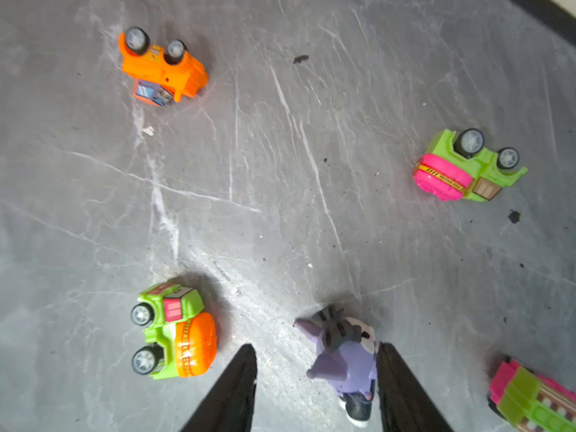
What is the distance between the camera and the pink drum at pixel (443, 179)? [mm] A rough figure will do.
Answer: 140 mm
Please verify whether the lens is less than 200 mm from the pink-and-green block truck at pixel (541, 404).
Answer: yes
Is the point at (360, 347) at less than 250 mm from the camera?
Answer: yes
